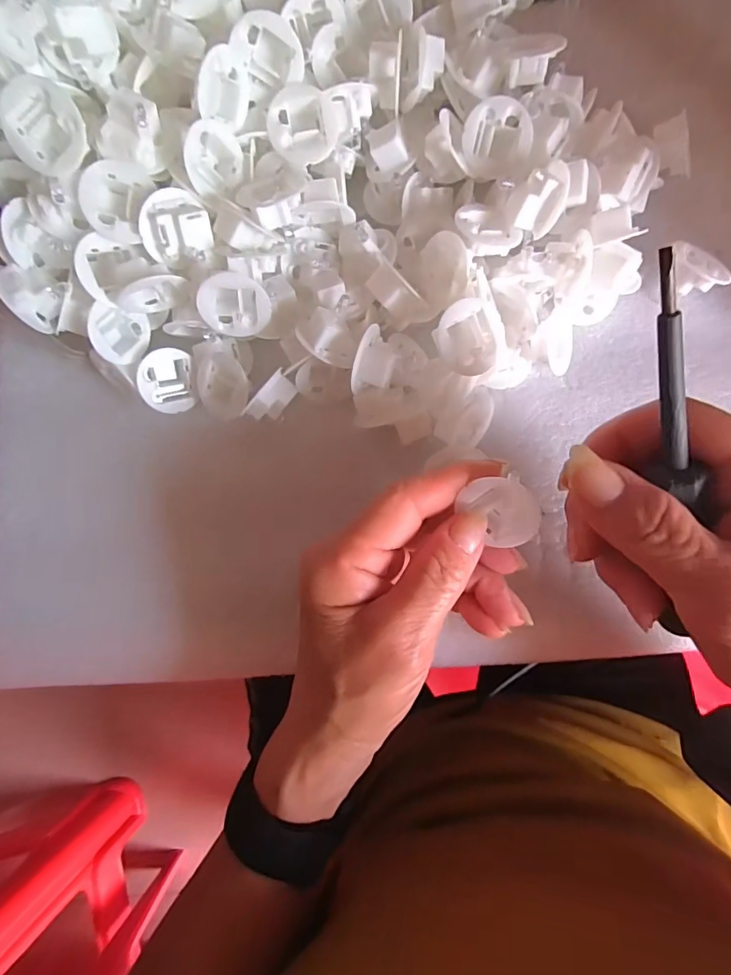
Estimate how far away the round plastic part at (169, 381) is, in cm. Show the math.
Endpoints: (166, 348), (166, 414)
True size ≈ 3.5 cm
Size in the image = 414 − 348 = 66 px
Focal length ≈ 470 px
Distance = focal length × true size / size in the image = 470 × 3.5 / 66 = 24.9 cm
